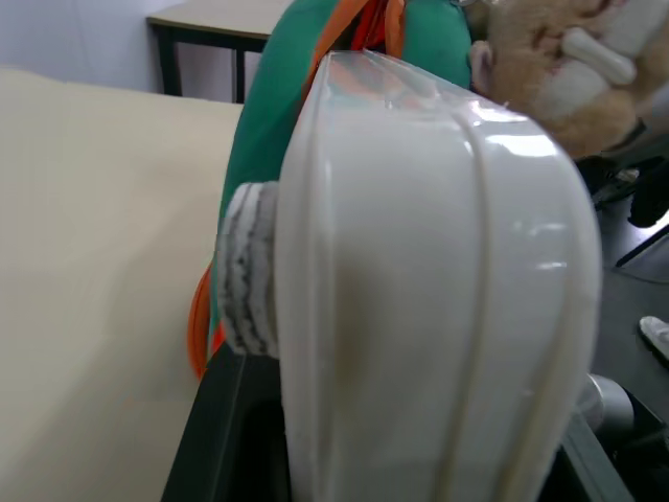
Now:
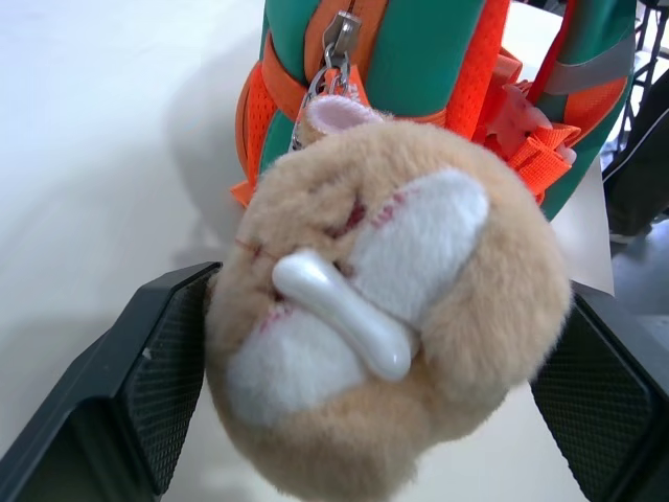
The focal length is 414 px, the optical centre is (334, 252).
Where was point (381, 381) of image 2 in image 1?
moved
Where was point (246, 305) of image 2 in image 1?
moved
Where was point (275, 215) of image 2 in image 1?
moved
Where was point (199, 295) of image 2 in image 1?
on the gripper
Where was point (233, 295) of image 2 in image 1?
moved
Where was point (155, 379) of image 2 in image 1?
on the gripper
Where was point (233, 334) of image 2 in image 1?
moved
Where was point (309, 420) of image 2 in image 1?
moved
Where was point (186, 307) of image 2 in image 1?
on the gripper
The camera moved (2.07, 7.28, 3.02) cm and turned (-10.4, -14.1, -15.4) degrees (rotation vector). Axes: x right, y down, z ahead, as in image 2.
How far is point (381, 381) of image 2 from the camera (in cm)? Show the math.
In image 1: it moved, so can't triangulate
Depth: about 6.6 cm
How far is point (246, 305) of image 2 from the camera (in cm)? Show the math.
In image 1: it moved, so can't triangulate
Depth: about 7.1 cm
